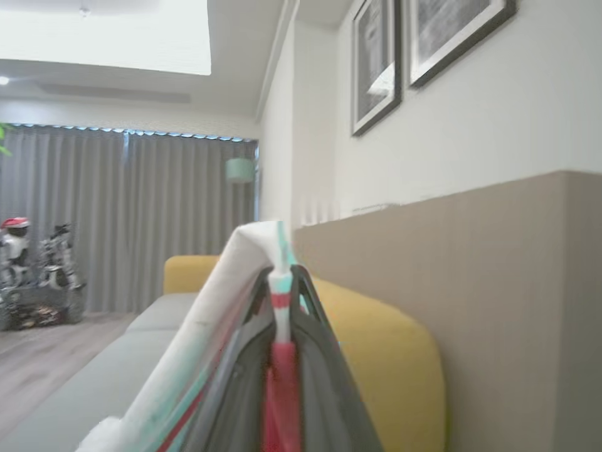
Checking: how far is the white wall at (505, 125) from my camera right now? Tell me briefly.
Looks like 79cm.
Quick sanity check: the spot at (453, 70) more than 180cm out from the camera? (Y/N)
N.
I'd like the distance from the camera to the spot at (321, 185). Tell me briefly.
192cm.
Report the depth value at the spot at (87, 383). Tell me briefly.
That's 85cm.
